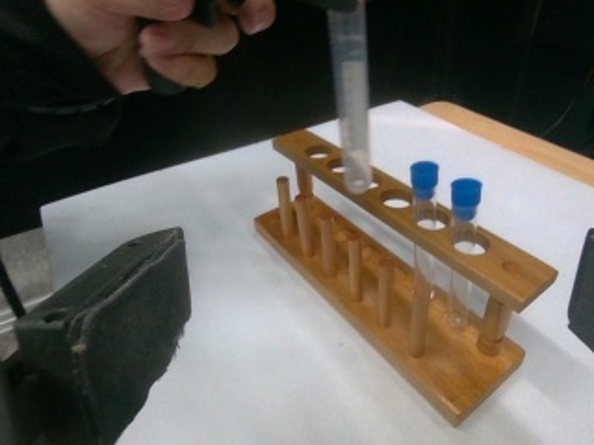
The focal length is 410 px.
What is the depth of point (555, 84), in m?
1.384
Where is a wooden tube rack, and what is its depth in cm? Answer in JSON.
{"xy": [355, 273], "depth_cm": 27.7}
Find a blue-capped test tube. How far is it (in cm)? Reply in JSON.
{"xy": [464, 188], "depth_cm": 21.6}
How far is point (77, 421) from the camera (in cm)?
5.9
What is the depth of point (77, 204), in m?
0.435
